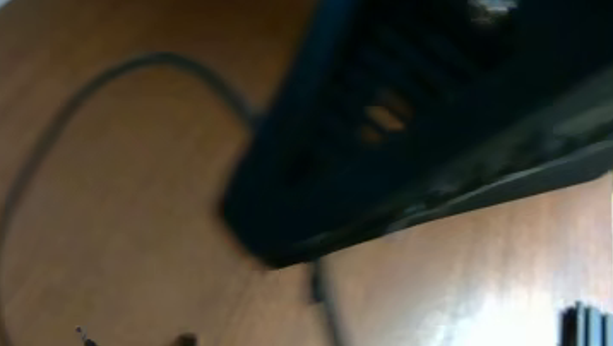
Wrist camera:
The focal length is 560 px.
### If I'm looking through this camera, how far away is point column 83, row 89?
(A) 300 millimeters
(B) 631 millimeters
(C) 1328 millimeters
B

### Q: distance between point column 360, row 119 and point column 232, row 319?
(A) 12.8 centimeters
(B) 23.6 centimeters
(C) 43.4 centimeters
C

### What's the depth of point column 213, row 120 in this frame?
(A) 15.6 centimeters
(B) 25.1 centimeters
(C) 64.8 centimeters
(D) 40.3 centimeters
C

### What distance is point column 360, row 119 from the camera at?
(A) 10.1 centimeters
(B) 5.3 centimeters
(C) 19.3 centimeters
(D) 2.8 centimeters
A

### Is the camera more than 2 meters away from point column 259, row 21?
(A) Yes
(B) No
B

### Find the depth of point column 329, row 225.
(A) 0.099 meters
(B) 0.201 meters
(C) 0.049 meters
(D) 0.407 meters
A

